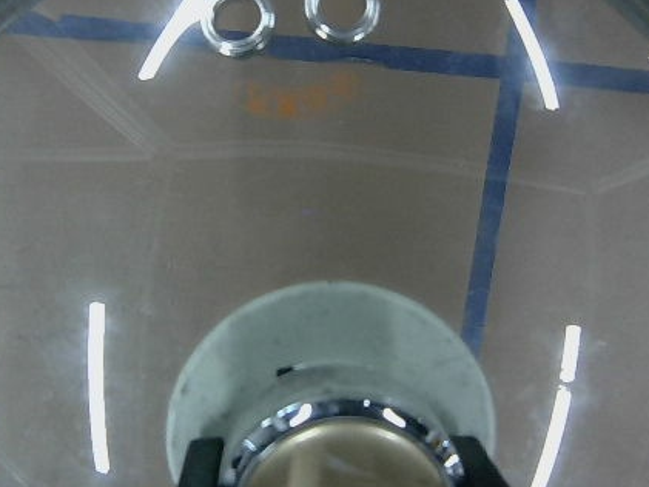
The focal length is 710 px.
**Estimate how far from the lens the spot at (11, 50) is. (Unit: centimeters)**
From where the picture was taken, the spot at (11, 50) is about 28.1 centimeters away.

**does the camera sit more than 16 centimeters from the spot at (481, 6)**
Yep

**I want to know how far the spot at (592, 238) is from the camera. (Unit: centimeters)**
The estimated depth of the spot at (592, 238) from the camera is 32.7 centimeters.

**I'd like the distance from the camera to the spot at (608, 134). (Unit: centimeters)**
The distance from the camera to the spot at (608, 134) is 31.6 centimeters.

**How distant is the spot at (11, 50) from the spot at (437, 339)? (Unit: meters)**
Taking depth into account, the spot at (437, 339) and the spot at (11, 50) are 0.223 meters apart.

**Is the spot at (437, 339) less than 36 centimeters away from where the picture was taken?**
Yep

